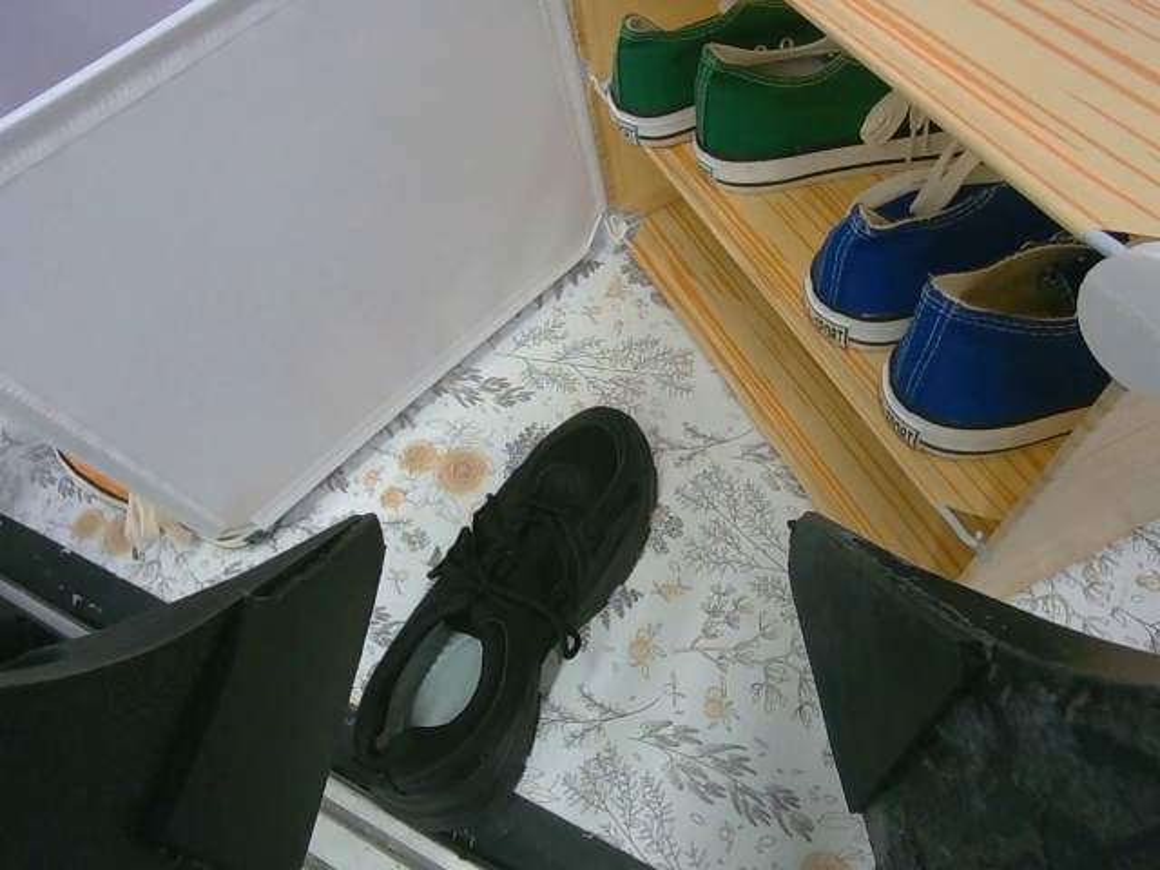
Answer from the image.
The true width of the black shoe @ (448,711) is 96 millimetres.
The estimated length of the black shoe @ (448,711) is 272 millimetres.
